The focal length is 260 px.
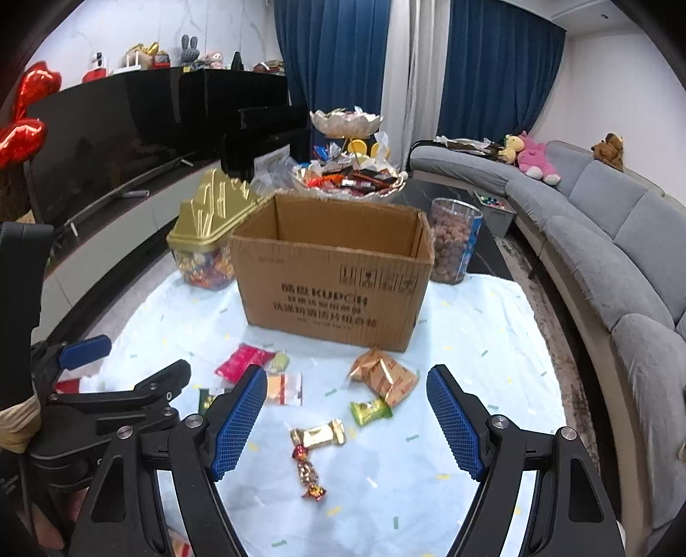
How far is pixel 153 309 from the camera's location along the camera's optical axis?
1.275 ft

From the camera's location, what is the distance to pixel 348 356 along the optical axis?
351 mm

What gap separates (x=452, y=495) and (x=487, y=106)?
9.609ft

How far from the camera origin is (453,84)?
1.802 m

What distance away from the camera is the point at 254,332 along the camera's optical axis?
14.65 inches

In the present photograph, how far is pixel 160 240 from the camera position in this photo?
1206 mm

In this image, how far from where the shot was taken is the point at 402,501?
0.205 m

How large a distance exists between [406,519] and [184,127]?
224.2 centimetres

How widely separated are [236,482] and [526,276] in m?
1.580

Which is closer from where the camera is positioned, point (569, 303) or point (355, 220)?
point (355, 220)

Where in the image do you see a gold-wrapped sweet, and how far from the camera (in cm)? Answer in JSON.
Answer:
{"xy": [320, 435], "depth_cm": 25.6}

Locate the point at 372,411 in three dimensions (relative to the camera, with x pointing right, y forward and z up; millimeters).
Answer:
(29, 277, -132)

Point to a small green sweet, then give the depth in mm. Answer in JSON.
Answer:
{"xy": [370, 412], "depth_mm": 277}

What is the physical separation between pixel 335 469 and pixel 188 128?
7.080ft

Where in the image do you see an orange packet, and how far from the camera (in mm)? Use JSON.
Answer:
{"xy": [384, 377], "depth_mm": 288}

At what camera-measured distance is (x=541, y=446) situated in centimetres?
6.3

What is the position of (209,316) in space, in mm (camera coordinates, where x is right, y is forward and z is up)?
(-225, 390, -35)

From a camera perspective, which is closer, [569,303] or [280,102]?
[569,303]

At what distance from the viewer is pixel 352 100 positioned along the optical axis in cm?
208.0

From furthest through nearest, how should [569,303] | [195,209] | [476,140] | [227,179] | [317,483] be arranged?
1. [476,140]
2. [569,303]
3. [227,179]
4. [195,209]
5. [317,483]
